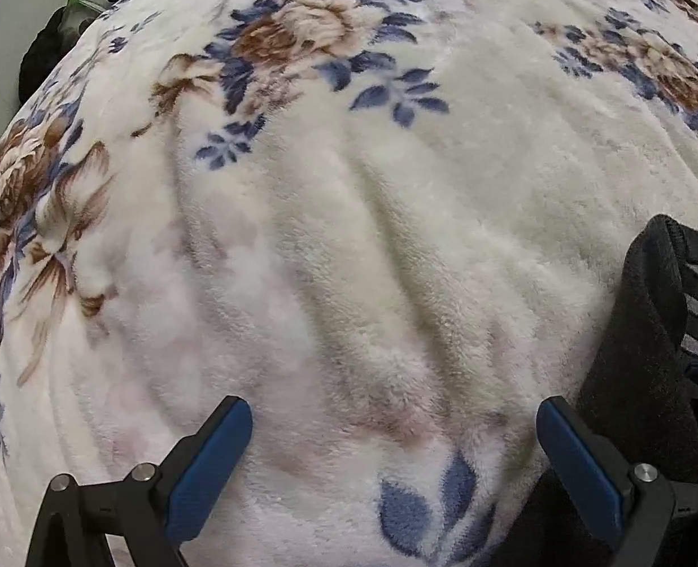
measured depth of the floral fleece blanket seen at 390,252 (cm): 12
the spot at 323,317 camera depth (cm): 12
Euclidean distance the spot at 416,61 to the floral fleece blanket seen at 390,252 (cm): 12
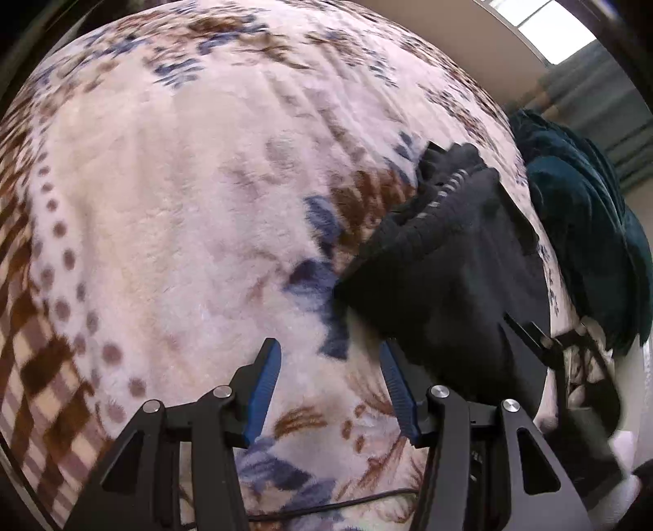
measured depth of the spot at 397,315 (cm): 14
the spot at 302,404 camera depth (cm): 12
Euclidean distance the spot at 306,252 to the blanket seen at 163,213 (cm): 9
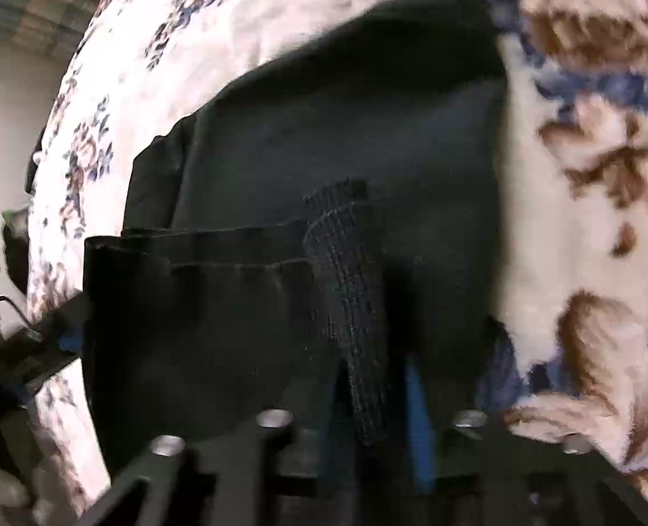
measured depth of the spot at 102,197 (cm): 36
the spot at 391,275 camera depth (cm): 14
Euclidean distance the spot at 579,494 to the spot at 497,220 (cm): 12
